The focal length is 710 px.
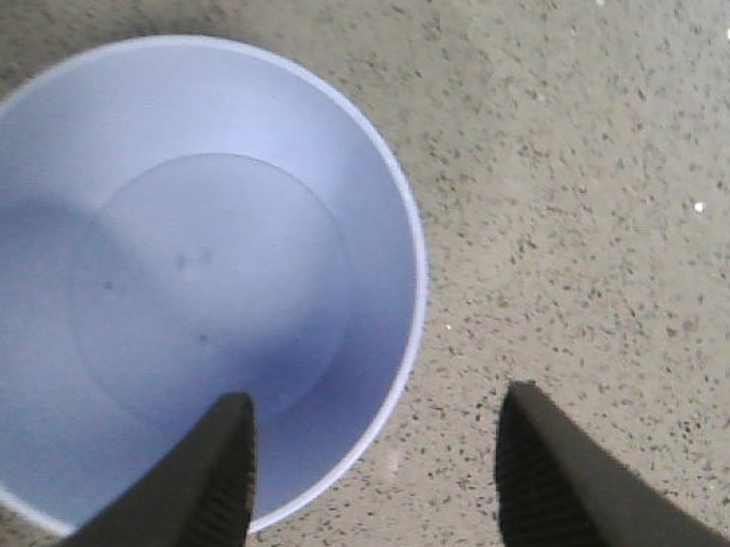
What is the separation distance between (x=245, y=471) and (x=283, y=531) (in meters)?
0.18

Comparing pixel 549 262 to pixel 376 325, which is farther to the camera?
pixel 549 262

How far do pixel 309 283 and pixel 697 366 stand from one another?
15.5 centimetres

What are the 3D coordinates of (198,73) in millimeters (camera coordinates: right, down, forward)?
(-54, -65, 233)

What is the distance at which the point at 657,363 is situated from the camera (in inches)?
11.09

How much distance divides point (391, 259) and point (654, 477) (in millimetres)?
140

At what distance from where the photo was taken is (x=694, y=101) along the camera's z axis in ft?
0.96

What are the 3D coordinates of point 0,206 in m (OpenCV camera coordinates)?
(-0.122, -0.023, 0.245)

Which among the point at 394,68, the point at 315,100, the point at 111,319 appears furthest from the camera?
the point at 394,68

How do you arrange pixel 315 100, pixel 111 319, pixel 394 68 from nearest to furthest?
pixel 315 100 → pixel 111 319 → pixel 394 68

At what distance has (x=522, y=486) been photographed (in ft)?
0.33

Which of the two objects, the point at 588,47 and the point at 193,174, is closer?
the point at 193,174

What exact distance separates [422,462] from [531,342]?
0.06 metres

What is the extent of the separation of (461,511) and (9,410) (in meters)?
0.16

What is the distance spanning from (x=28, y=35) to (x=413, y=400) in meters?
0.21

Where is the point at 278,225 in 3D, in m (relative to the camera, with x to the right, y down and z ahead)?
(-0.033, -0.018, 0.271)

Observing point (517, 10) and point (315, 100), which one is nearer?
point (315, 100)

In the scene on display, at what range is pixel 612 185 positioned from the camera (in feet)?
0.95

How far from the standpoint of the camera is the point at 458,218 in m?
0.29

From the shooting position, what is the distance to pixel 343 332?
0.27 m

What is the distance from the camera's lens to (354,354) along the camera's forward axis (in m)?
0.25

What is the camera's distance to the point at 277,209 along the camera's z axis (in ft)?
0.89

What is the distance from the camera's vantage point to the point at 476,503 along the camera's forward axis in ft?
0.91
